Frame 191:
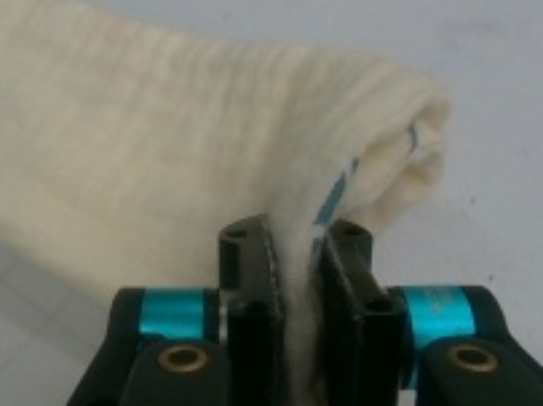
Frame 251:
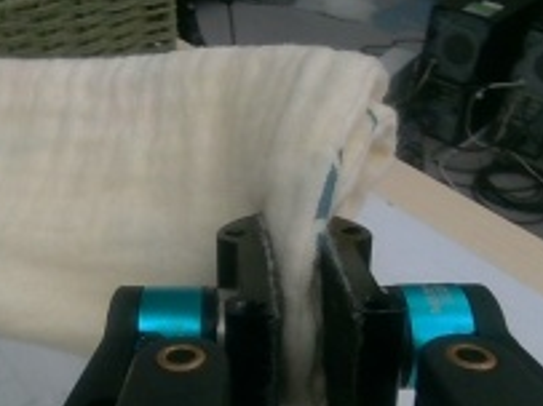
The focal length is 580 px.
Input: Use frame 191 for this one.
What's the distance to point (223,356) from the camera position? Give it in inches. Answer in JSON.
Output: {"answer_in": 2.6}
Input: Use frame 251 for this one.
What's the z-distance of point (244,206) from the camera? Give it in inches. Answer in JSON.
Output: {"answer_in": 5.1}
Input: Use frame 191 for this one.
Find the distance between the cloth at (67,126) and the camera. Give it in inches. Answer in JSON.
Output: {"answer_in": 5.4}
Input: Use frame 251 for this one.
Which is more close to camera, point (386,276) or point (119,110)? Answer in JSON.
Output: {"answer": "point (119,110)"}
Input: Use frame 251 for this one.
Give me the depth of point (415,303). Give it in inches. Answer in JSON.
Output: {"answer_in": 3.2}
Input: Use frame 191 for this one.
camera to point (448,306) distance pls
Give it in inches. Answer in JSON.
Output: {"answer_in": 3.2}
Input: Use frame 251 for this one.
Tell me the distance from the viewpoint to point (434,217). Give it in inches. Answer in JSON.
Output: {"answer_in": 16.5}
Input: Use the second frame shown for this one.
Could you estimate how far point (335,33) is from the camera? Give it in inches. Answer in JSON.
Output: {"answer_in": 92.0}
